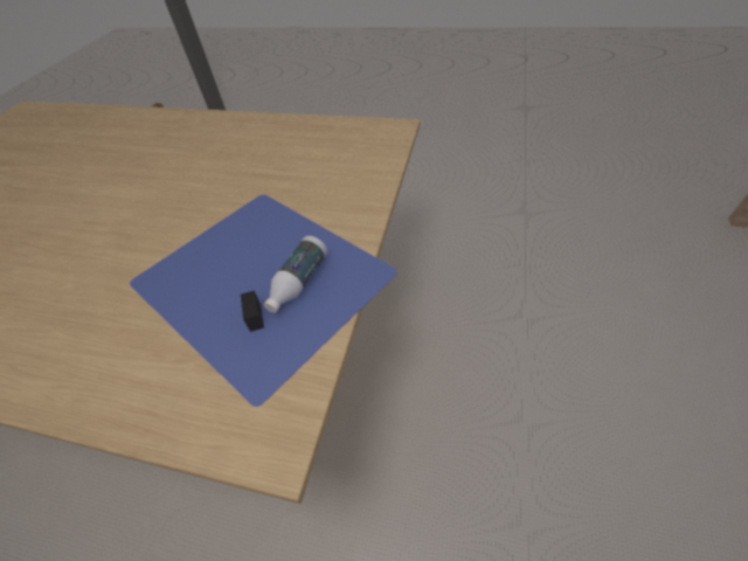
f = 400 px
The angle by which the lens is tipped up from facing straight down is 41°.
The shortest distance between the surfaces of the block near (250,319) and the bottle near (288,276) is 1.2 centimetres.
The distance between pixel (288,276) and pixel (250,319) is 11.7 centimetres.
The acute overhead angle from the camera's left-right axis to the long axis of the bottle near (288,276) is 66°.
